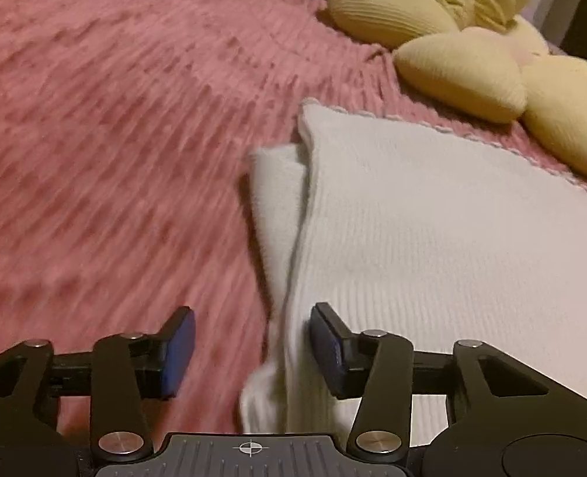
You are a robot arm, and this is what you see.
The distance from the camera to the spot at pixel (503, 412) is 6.9 centimeters.
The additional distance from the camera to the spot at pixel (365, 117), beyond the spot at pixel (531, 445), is 25.8 centimeters.
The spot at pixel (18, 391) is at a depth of 6.7 centimeters.
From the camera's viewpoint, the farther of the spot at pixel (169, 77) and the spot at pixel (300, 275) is the spot at pixel (169, 77).
